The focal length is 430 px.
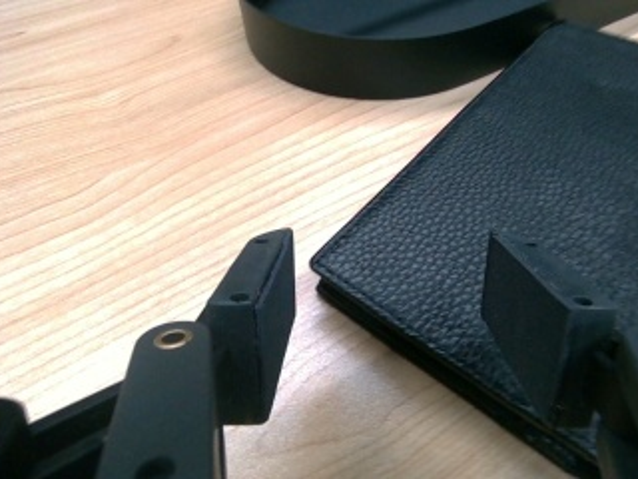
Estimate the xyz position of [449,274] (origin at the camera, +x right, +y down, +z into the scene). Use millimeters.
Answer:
(40, 11, 130)

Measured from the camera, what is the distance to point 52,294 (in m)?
0.151

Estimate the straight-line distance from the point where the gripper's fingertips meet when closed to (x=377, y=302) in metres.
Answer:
0.017

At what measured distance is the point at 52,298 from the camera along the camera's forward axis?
0.150 meters

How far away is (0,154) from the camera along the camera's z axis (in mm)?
197

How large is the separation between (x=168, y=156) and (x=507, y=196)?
138 mm

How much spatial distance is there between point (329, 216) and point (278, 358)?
8.3 cm

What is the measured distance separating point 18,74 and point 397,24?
205mm

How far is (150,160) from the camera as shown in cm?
18.9

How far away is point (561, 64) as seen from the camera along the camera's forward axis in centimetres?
18.8

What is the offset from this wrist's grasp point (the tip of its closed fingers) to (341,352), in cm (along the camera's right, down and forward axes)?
(-1.1, 2.6, 1.8)

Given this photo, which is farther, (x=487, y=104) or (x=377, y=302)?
(x=487, y=104)

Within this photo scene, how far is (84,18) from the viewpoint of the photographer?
0.270m

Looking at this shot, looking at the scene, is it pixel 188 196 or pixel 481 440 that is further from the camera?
pixel 188 196

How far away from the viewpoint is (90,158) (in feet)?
0.629

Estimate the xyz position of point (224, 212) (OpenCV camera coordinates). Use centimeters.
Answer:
(-3.6, -1.0, 16.8)

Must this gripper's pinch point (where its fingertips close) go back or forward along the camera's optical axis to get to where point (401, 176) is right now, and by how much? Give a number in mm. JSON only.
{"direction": "forward", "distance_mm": 43}

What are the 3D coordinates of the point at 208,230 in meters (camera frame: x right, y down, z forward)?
(-0.040, -0.003, 0.163)

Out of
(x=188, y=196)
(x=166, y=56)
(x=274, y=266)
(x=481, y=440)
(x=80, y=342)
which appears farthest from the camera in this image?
(x=166, y=56)

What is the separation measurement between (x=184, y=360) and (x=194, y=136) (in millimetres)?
152

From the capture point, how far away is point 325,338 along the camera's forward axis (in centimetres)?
13.4

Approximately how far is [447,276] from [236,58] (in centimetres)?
17.0

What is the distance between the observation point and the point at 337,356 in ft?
0.426

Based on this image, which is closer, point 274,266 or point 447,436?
point 274,266

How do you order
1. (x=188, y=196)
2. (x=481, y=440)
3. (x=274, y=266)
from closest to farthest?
(x=274, y=266) → (x=481, y=440) → (x=188, y=196)

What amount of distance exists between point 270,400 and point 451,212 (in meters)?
0.092

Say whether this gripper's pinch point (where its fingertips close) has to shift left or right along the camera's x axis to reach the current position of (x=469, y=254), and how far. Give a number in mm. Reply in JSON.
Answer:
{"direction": "right", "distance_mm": 30}
